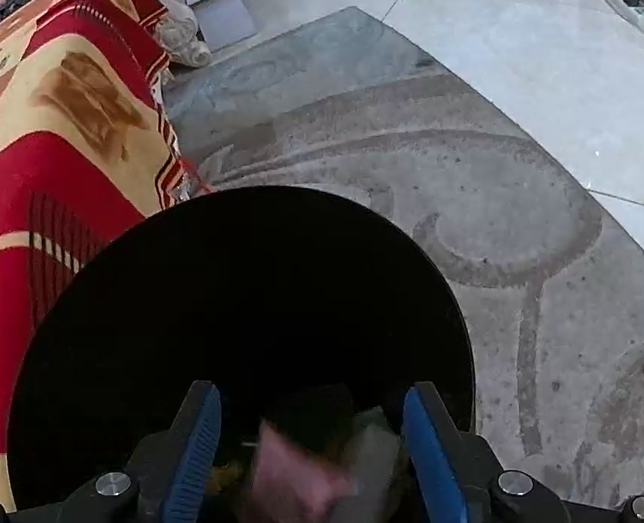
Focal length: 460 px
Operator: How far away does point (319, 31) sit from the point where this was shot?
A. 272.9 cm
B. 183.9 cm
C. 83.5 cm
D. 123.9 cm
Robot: D. 123.9 cm
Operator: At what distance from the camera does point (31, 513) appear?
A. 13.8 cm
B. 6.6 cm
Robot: B. 6.6 cm
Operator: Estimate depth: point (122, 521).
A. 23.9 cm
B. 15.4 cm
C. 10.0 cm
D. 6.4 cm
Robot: D. 6.4 cm
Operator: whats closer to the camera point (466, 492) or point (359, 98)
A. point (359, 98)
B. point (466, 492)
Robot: B. point (466, 492)
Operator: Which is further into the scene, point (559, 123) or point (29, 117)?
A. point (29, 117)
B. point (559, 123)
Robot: B. point (559, 123)
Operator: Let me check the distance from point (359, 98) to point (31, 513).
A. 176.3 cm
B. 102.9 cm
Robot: B. 102.9 cm
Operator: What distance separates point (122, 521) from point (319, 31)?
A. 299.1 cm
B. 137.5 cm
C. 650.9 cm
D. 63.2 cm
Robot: B. 137.5 cm
